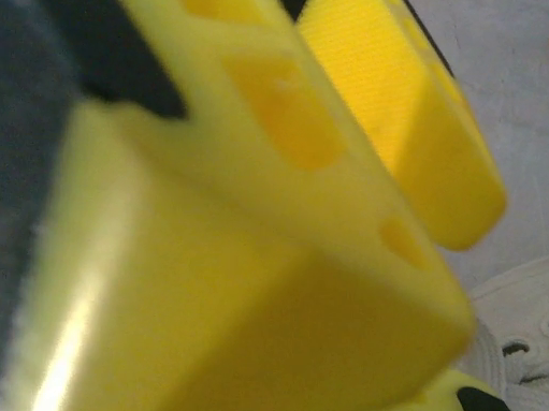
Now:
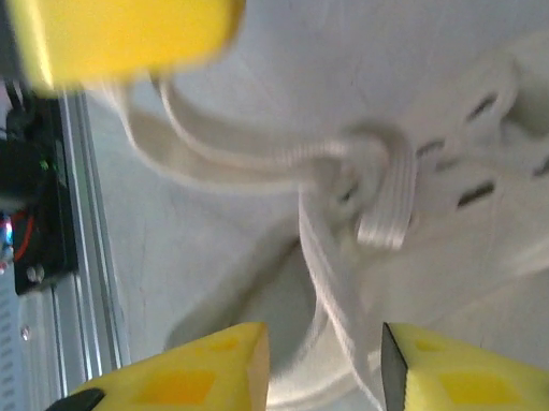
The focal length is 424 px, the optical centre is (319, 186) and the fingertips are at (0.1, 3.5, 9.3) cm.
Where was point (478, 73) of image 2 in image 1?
out of view
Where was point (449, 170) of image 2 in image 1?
[538, 384]
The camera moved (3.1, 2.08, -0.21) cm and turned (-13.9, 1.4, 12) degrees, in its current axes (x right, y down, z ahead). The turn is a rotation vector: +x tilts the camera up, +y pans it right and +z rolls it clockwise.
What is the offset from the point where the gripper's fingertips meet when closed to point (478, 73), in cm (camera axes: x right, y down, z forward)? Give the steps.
Match in image 1: out of view, so can't triangulate
Estimated depth ~ 18.3 cm
Right of the camera = (x - centre x) * depth / focal length = (478 - 319) * 18.3 / 424 = 6.9 cm
Down from the camera = (y - centre y) * depth / focal length = (73 - 186) * 18.3 / 424 = -4.9 cm
From the fingertips = (right, down, depth) - fingertips = (6.9, -4.9, 18.3) - (0.1, 3.5, 9.3) = (6.8, -8.4, 9.0) cm
Would the fingertips close on that exact spot? no
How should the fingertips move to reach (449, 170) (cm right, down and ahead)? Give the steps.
Match in image 1: (538, 384)
Lens distortion: small
With the camera's turn undone = (538, 384) rotated by (13.9, -1.4, -12) degrees = (535, 225)
Disparity in x = 535 - 449 = 86 px
Pixels from centre = 535 - 319 = 216 px
Depth = (focal length * move right - pixels from centre * move ahead) / disparity = (424 * 3.1 - 216 * (-0.21)) / 86 = (1314.4 - (-45.36)) / 86 = 1359.76 / 86 = 15.8 cm
Right of the camera = (x - centre x) * depth / focal length = (449 - 319) * 15.8 / 424 = 4.8 cm
Down from the camera = (y - centre y) * depth / focal length = (170 - 186) * 15.8 / 424 = -0.6 cm
From the fingertips = (right, down, depth) - fingertips = (4.8, -0.6, 15.8) - (0.1, 3.5, 9.3) = (4.7, -4.1, 6.5) cm
Would the fingertips close on that exact spot? no
